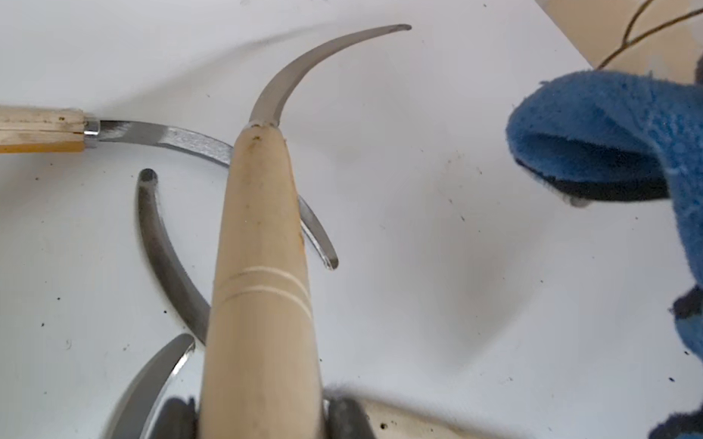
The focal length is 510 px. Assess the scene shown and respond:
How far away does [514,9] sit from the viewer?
56.7 centimetres

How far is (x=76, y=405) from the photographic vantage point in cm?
22.0

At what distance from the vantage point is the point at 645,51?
62.5cm

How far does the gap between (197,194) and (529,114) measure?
0.588ft

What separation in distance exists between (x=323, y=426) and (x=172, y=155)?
0.752 ft

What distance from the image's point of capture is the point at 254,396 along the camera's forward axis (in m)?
0.09

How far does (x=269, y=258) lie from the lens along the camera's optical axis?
12.4 cm

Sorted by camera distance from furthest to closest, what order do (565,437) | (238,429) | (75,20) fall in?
(565,437) > (75,20) > (238,429)

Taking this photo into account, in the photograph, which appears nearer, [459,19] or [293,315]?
[293,315]

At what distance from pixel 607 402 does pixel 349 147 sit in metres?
0.23

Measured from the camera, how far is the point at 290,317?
4.40 inches

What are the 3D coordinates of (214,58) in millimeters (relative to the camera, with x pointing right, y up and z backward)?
(-97, 106, -335)

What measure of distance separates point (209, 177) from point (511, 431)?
22.5cm

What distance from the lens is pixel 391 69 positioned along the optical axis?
0.42m

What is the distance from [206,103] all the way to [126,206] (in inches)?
3.48

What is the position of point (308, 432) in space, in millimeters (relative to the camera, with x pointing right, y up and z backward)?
(-8, -33, -92)

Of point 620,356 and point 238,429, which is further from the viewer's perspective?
point 620,356

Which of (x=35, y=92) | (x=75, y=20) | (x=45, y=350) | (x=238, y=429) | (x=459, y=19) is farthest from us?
(x=459, y=19)

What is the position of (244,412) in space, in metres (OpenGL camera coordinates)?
(-0.019, -0.030, -0.090)

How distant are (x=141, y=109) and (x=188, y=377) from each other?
0.15m

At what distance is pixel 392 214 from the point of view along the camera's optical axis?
35.8cm

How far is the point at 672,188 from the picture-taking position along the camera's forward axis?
16.5 centimetres

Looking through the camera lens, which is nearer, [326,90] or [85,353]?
[85,353]
